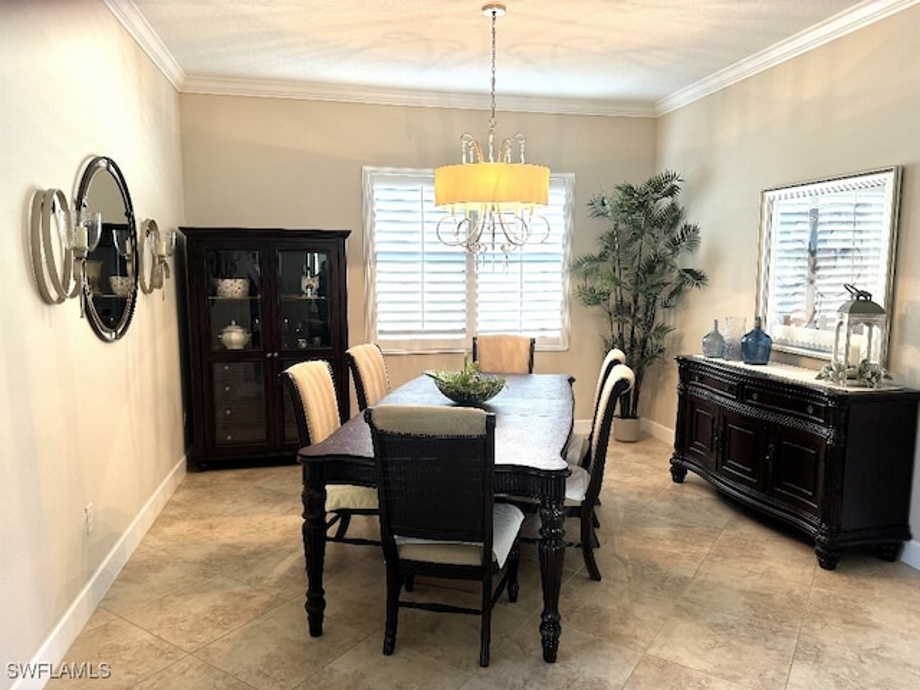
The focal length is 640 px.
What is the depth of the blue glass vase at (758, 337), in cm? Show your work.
Edge pixels: (757, 316), (757, 365)
True span ≈ 30.9 cm
Apparent span = 365 − 316 = 49 px
Depth = focal length × true span ÷ apparent span = 640 × 30.9 ÷ 49 = 403.6 cm
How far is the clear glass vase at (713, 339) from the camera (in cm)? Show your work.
Edge pixels: (715, 319), (715, 358)
True span ≈ 26.8 cm
Apparent span = 358 − 319 = 39 px
Depth = focal length × true span ÷ apparent span = 640 × 26.8 ÷ 39 = 439.8 cm
